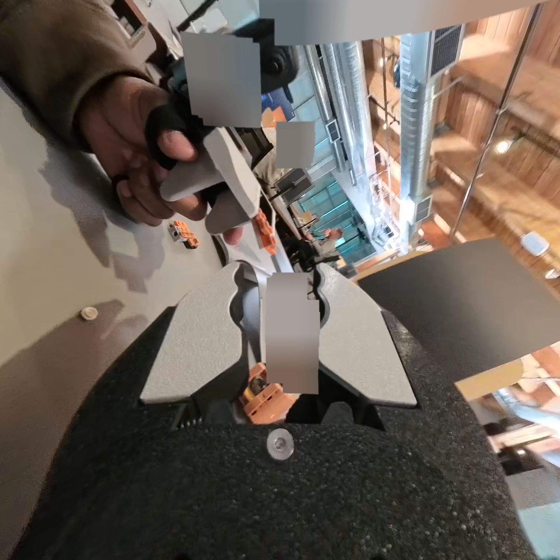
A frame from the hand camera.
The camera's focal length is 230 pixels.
Camera-to-spot at (92, 464) range, in centimetres?
Answer:
approx. 5 centimeters
Is the separation between the spot at (72, 130) and the camera under 40 centimeters? True or false?
Answer:
true
Depth to the spot at (367, 106), please. [centimetres]
Answer:
approx. 482 centimeters
As seen in the photo, which lies farther from the camera: the spot at (192, 389) or the spot at (497, 35)?
Answer:
the spot at (497, 35)
Is the spot at (493, 82) more remote from the camera than the spot at (558, 292)? True or false?
Answer:
false
need distance the spot at (92, 464) to the spot at (493, 82)
[centimetres]
Answer:
approx. 366 centimeters
